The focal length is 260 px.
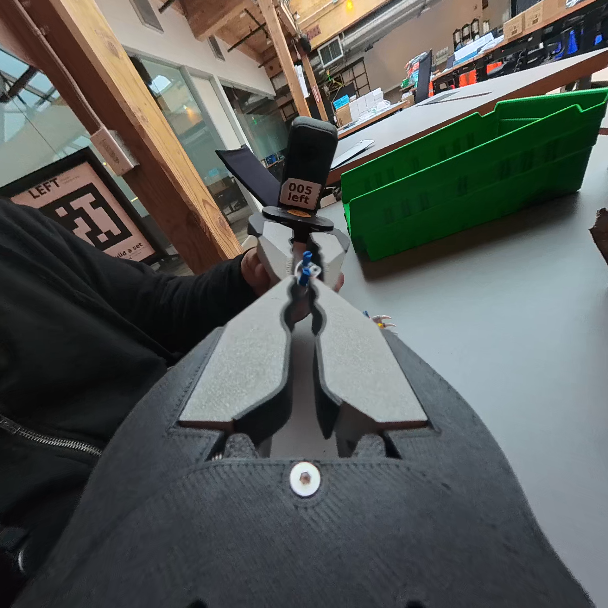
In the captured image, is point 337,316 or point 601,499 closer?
point 337,316

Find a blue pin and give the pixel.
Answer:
(304,275)

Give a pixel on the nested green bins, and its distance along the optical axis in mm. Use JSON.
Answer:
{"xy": [477, 184], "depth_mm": 315}

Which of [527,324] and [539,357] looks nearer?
[539,357]

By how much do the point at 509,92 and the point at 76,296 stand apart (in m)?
0.932

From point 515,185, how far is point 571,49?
3.506m

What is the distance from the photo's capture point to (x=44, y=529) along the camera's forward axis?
8.16 inches

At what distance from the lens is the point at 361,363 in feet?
0.266

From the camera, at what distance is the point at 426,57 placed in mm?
2437

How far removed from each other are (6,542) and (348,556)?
1.006 feet

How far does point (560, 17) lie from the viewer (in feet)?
6.125

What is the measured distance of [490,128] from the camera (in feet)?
1.435

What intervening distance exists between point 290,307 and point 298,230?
0.153 m

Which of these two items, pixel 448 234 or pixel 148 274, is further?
pixel 148 274

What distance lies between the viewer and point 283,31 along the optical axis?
4971 mm

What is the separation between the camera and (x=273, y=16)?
3.736 m

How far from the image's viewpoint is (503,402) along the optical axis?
0.566 ft

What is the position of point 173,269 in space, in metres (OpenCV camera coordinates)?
(-1.757, -0.470, 3.423)

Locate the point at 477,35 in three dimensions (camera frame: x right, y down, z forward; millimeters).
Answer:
(3222, -4988, 4741)
